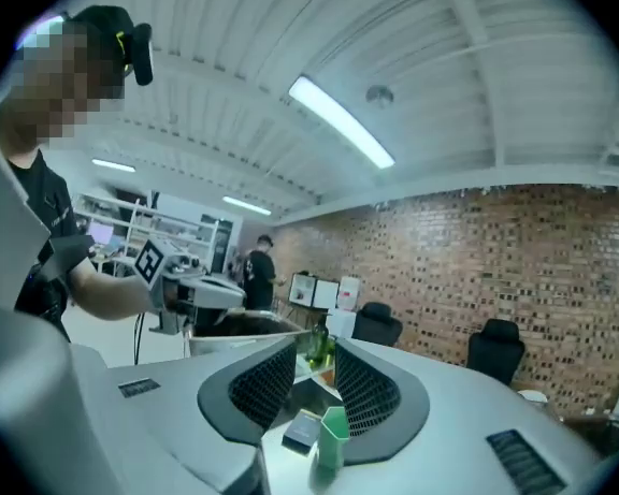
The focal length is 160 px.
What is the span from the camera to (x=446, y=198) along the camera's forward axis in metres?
2.029

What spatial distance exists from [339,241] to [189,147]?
4.755 metres

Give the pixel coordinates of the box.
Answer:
[300,434]

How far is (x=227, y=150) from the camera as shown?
3920 mm

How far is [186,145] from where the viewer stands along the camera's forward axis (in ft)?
11.233

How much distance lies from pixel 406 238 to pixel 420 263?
49.4cm

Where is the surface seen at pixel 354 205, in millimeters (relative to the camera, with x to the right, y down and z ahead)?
(1050, -999, 3713)

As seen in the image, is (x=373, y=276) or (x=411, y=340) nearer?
(x=411, y=340)

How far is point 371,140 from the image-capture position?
166.5 centimetres

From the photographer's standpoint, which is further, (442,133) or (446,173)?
(446,173)

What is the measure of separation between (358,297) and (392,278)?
2.516 ft

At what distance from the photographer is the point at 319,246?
4.396 meters

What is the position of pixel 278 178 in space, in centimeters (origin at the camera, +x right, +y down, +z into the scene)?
(-95.0, -215.2, 483.4)

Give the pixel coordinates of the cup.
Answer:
[330, 438]

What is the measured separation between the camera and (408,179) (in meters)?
2.717

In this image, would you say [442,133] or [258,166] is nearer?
[442,133]

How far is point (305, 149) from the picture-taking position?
336.6 centimetres

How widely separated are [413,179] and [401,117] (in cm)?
122.3

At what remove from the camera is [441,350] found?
1499mm
